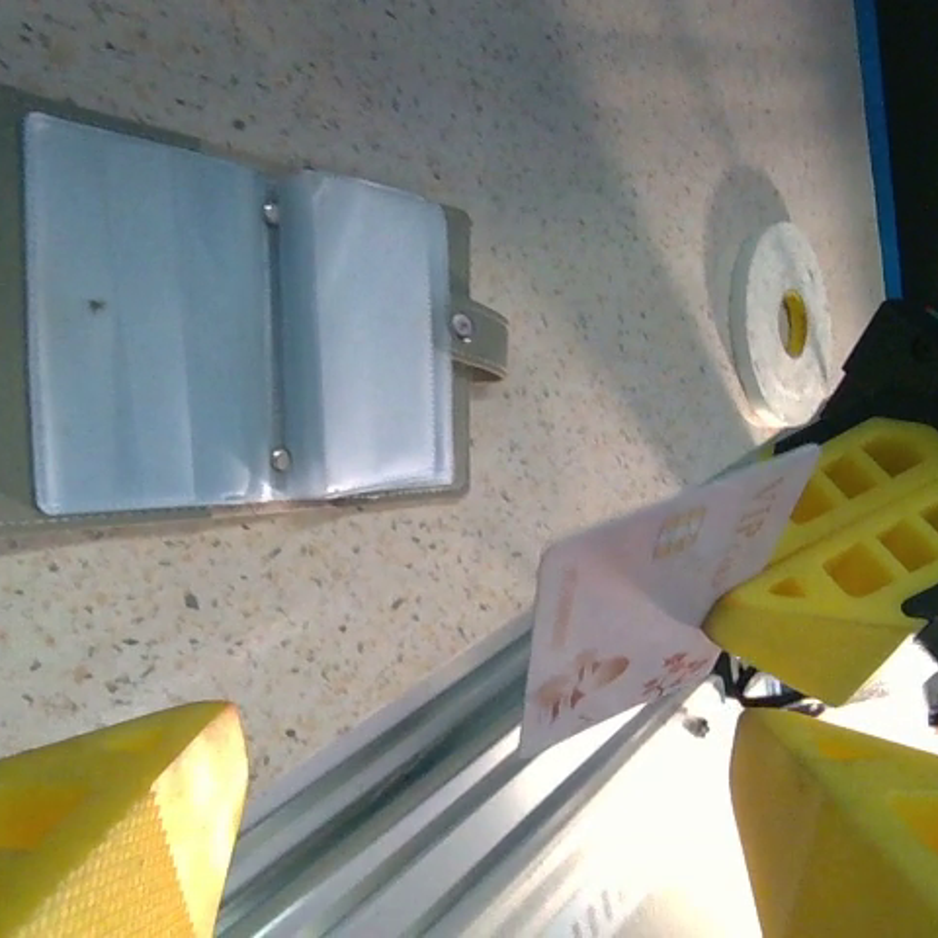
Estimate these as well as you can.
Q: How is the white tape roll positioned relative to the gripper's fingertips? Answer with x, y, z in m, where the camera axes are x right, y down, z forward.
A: [0.188, -0.127, 0.376]
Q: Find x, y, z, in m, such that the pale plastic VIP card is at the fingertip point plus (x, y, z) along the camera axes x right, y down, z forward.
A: [0.026, -0.013, 0.043]
